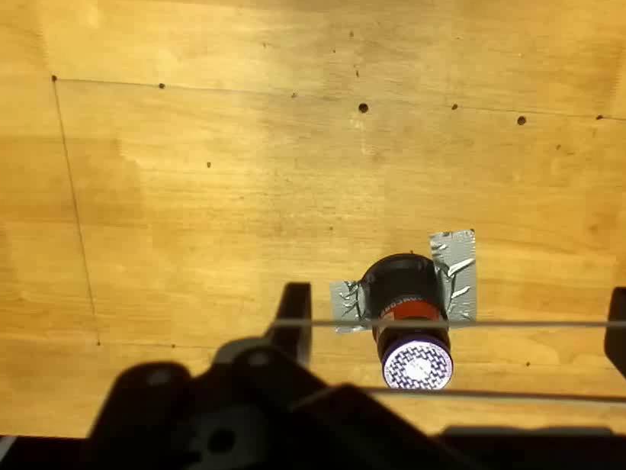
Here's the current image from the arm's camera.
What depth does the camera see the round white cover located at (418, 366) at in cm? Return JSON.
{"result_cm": 50.8}
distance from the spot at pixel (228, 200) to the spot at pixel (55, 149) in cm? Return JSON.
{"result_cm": 17.8}
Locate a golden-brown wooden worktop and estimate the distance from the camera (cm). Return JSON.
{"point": [185, 193], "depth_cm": 59.8}
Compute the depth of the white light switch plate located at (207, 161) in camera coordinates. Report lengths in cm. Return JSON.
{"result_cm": null}
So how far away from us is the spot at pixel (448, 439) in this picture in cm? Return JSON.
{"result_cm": 9.4}
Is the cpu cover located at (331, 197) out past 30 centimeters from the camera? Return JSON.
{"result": null}
